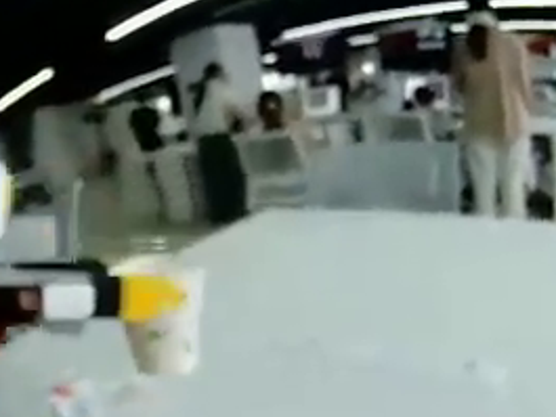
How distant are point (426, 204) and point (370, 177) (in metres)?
0.18

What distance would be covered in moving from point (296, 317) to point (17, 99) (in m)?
5.15

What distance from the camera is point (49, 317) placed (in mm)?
223

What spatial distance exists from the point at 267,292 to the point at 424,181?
0.60m

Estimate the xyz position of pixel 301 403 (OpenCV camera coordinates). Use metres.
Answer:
(0.027, 0.197, 0.422)

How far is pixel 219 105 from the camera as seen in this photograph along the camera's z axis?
3.68m

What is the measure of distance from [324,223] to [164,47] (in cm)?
448.3

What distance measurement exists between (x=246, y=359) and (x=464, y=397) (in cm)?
26.6

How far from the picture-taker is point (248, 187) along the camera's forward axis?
3.10 meters

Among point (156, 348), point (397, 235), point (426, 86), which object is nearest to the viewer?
point (156, 348)

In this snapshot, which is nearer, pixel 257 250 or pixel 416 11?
pixel 257 250

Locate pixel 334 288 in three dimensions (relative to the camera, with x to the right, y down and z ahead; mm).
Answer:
(90, 123, 689)

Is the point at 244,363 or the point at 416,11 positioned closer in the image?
the point at 244,363

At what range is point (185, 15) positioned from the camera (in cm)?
472.0

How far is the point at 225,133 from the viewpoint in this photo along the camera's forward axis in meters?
3.71

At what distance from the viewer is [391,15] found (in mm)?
5012

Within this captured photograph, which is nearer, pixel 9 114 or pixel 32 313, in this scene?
pixel 32 313

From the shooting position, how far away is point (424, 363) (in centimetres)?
45.5

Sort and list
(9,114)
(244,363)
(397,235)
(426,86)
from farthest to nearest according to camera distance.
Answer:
(9,114), (426,86), (397,235), (244,363)

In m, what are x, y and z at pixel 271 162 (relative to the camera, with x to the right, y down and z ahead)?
(-0.038, -0.308, 2.946)

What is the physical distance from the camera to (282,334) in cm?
57.4

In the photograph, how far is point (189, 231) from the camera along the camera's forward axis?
4.20m

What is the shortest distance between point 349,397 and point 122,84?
16.866ft
